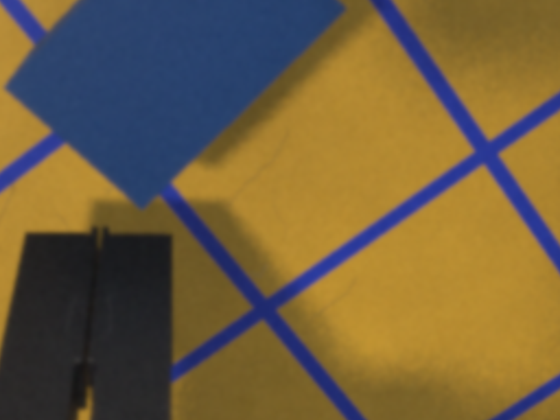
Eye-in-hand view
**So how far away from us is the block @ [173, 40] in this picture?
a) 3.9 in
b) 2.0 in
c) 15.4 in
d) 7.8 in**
a)

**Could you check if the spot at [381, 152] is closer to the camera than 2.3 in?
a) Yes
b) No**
b)

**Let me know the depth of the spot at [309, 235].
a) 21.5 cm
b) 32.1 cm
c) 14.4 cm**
c)

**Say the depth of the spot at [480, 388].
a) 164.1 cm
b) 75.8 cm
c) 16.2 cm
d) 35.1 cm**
c)

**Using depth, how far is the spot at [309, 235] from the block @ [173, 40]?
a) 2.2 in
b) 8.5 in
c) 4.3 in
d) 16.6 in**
a)

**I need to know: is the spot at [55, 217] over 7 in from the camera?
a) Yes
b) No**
b)

